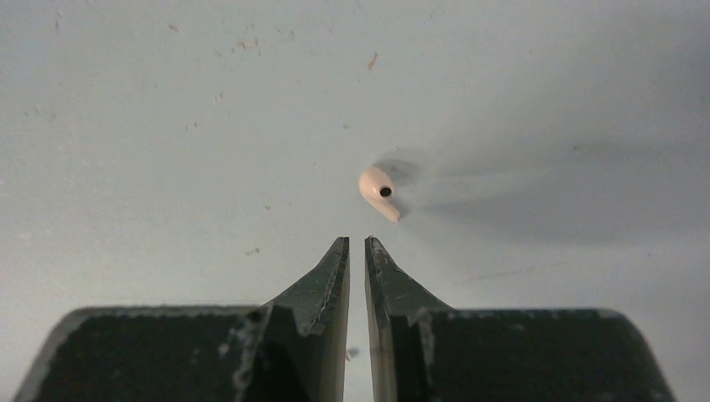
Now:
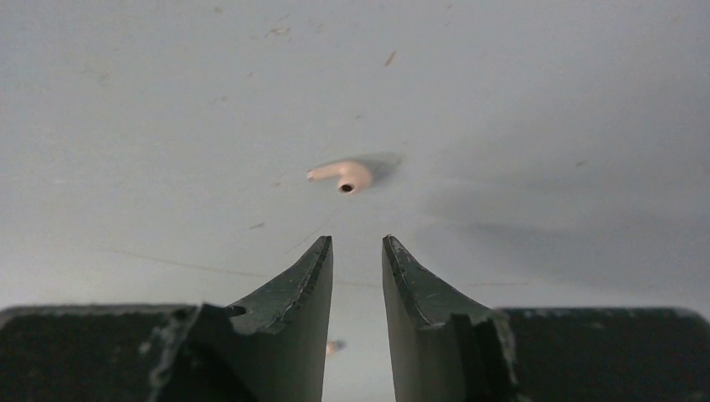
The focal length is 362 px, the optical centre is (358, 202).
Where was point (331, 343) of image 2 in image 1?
[349, 349]
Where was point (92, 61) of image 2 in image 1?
[36, 101]
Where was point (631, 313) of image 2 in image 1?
on the gripper
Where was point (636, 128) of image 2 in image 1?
[629, 105]
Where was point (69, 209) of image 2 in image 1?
[44, 262]
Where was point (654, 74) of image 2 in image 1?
[645, 47]
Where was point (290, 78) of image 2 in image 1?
[266, 94]
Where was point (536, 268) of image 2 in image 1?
[539, 253]
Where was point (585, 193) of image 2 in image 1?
[582, 176]
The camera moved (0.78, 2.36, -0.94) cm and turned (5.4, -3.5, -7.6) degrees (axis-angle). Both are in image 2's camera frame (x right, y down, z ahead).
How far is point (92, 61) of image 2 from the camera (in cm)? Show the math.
In image 1: (36, 101)
Lens distortion: small
With the camera's turn undone = (36, 101) rotated by (-5.4, 3.5, 7.6) degrees = (94, 104)
Disparity in y = 104 − 61 = 43 px
Pixels from centre = 104 − 202 = -98 px
Depth = (focal length × move down − pixels from centre × move ahead) / disparity = (362 × 2.36 − (-98) × (-0.94)) / 43 = (854.32 − 92.12) / 43 = 762.2 / 43 = 17.7 cm
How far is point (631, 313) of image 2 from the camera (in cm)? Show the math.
In image 1: it moves with the camera, so can't triangulate
Depth by eye ≈ 3.4 cm
